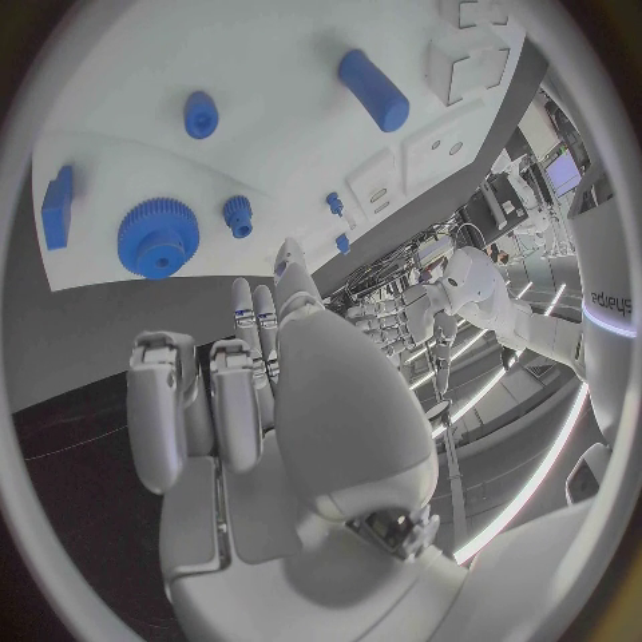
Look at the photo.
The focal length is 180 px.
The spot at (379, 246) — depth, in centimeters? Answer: 47.0cm
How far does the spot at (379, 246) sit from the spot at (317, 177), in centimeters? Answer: 38.3cm
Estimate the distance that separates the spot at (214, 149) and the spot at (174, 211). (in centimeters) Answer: 4.5cm
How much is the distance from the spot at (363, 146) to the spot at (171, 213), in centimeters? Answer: 14.9cm
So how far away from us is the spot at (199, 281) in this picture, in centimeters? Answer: 18.2cm
